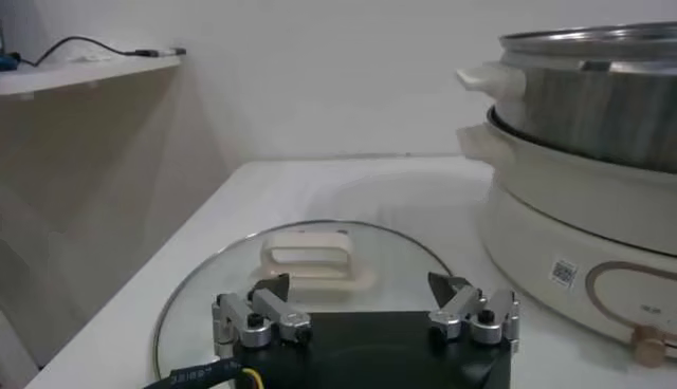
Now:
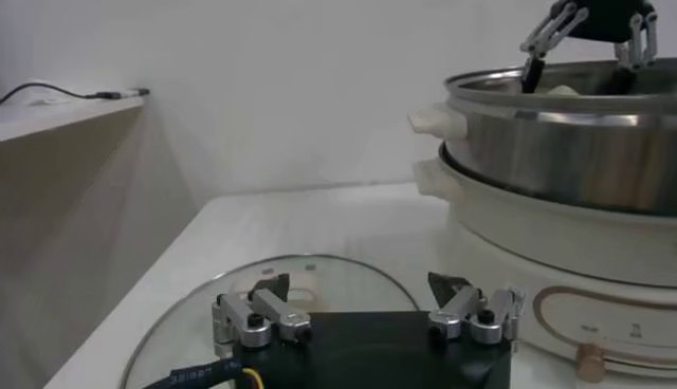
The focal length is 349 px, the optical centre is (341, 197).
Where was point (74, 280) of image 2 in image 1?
[112, 236]
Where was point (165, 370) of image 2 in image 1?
[197, 320]
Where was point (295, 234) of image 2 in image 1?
[327, 200]
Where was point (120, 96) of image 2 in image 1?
[157, 55]
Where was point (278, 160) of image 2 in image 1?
[311, 126]
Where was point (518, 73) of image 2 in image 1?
[584, 35]
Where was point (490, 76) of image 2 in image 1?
[552, 37]
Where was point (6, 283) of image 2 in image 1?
[53, 235]
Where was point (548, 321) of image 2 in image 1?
[603, 301]
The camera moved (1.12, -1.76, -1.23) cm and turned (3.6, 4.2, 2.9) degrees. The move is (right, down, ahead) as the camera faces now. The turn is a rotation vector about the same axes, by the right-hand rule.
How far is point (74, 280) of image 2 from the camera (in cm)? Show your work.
Same point in image 1: (112, 236)
Lens distortion: small
With the camera's turn undone = (112, 236) rotated by (-3.6, -4.2, -2.9) degrees = (74, 274)
Shift in y = 274 - 280 = -6 px, too small to triangulate
Depth by eye ≈ 81.1 cm
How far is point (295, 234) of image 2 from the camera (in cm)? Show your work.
Same point in image 1: (327, 200)
Lens distortion: small
With the camera's turn undone = (327, 200) rotated by (-3.6, -4.2, -2.9) degrees = (302, 223)
Shift in y = 223 - 234 = -11 px
Pixels from centre = 223 - 197 = 26 px
Depth = (focal length * move down - pixels from centre * move ahead) / shift = (349 * (-1.76) - 26 * (-1.23)) / (-11) = (-614.24 - (-31.98)) / (-11) = -582.26 / (-11) = 52.9 cm
